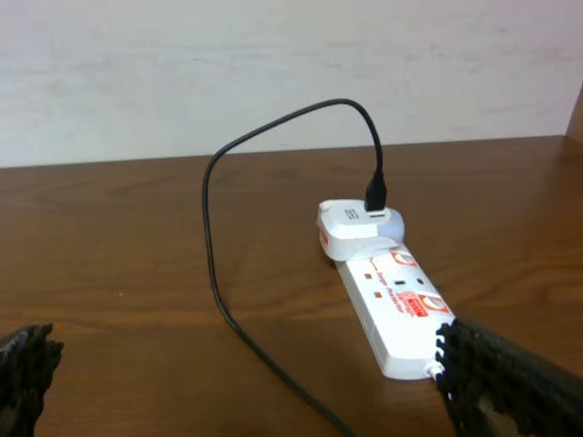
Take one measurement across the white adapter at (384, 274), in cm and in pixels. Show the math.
Physical size ≈ 15.7 cm
Endpoints: (349, 200), (432, 374)
Apparent size = √((432 − 349)² + (374 − 200)²) = 193 px
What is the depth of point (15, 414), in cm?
8.3
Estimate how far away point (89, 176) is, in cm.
57.1
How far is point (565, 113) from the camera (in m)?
0.603
